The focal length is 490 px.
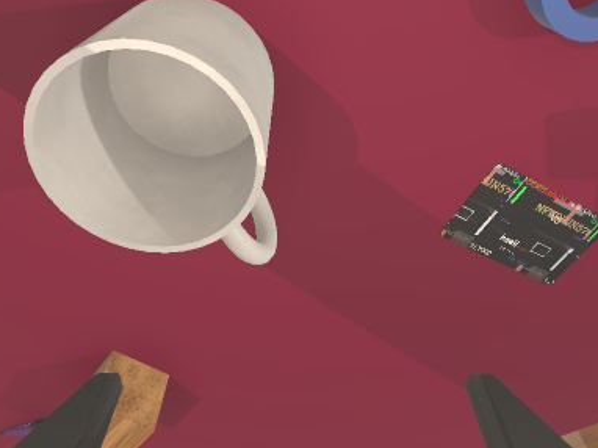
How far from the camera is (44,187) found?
0.174 meters

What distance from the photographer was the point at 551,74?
233mm

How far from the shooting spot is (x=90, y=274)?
303mm

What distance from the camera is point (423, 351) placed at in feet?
1.130

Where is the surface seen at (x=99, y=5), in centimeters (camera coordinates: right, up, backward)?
(-8.9, 9.8, -21.4)

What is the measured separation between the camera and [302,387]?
366 mm

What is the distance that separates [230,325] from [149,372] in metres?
0.072

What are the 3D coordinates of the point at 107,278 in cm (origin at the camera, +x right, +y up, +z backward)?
(-11.8, -3.3, -30.5)

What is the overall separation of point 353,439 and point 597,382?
0.189 metres

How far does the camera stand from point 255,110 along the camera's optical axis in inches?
6.49

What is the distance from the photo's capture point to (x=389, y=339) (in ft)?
1.106

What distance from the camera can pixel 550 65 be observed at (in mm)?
230

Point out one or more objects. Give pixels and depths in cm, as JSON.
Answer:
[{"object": "block", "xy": [132, 404], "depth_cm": 32.4}, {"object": "card", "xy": [525, 224], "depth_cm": 28.3}, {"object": "mug", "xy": [160, 130], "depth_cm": 24.4}]
